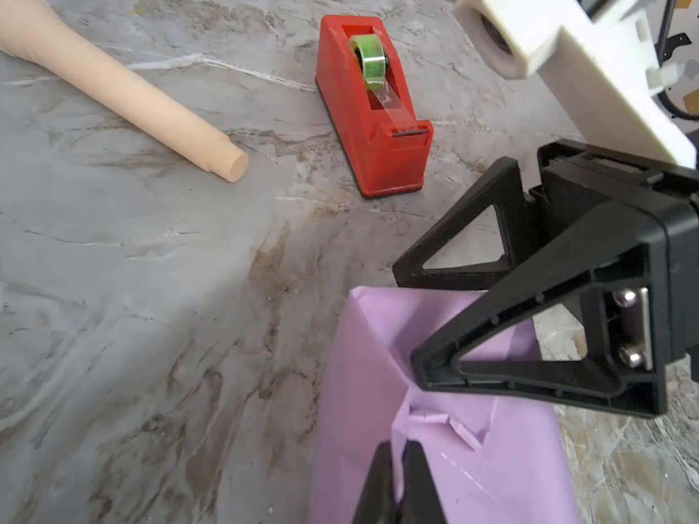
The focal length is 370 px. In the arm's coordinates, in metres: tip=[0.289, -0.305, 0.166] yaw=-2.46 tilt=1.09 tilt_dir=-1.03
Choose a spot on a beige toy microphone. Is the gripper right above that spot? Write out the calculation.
Beige toy microphone: pixel (18, 20)
Spot straight below the gripper: (332, 505)
Error right in the picture ~ -0.265 m
Error up in the picture ~ 0.282 m
Picture right, in the arm's axes = (cos(yaw), sin(yaw)) = (cos(-2.46), sin(-2.46)) = (-0.777, -0.630)
Picture up, in the arm's axes = (-sin(yaw), cos(yaw)) = (0.630, -0.777)
Move = error right * picture right + error up * picture up = -0.265 * (-0.777, -0.630) + 0.282 * (0.630, -0.777) = (0.384, -0.052) m
Goal = tip + move = (0.289, -0.305) + (0.384, -0.052) = (0.673, -0.357) m
Length of the move = sqrt(0.384**2 + (-0.052)**2) = 0.388 m
Lined up (within 0.02 m)? 0.388 >= 0.02, so no
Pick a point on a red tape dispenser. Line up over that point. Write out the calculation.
Red tape dispenser: pixel (386, 142)
Spot straight below the gripper: (332, 505)
Error right in the picture ~ 0.012 m
Error up in the picture ~ 0.218 m
Picture right, in the arm's axes = (cos(yaw), sin(yaw)) = (cos(-2.46), sin(-2.46)) = (-0.777, -0.630)
Picture up, in the arm's axes = (-sin(yaw), cos(yaw)) = (0.630, -0.777)
Move = error right * picture right + error up * picture up = 0.012 * (-0.777, -0.630) + 0.218 * (0.630, -0.777) = (0.128, -0.177) m
Goal = tip + move = (0.289, -0.305) + (0.128, -0.177) = (0.417, -0.482) m
Length of the move = sqrt(0.128**2 + (-0.177)**2) = 0.218 m
Lined up to begin with (within 0.02 m)? 0.218 >= 0.02, so no
